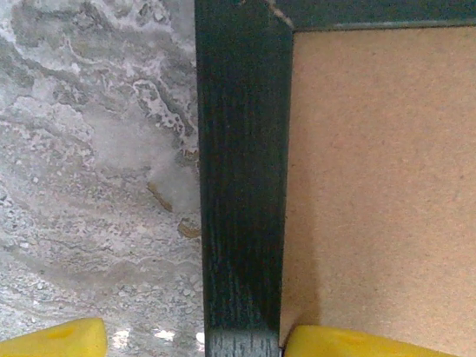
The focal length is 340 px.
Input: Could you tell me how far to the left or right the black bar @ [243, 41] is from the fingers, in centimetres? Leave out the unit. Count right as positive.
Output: 0.7
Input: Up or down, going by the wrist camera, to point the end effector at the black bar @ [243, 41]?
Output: up
